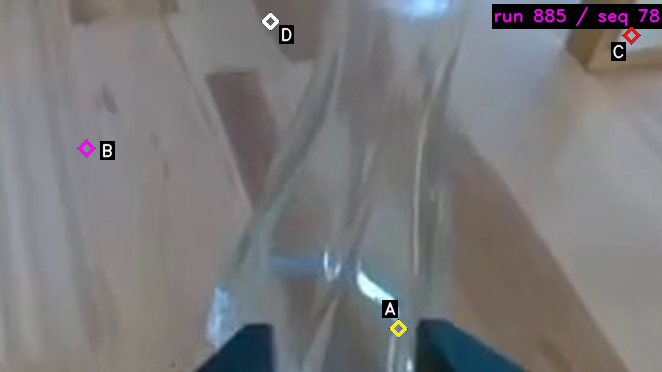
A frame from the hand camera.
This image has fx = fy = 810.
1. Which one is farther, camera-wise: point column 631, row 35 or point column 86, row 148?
The more distant is point column 631, row 35.
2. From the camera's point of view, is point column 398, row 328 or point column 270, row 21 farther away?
Looks like point column 270, row 21.
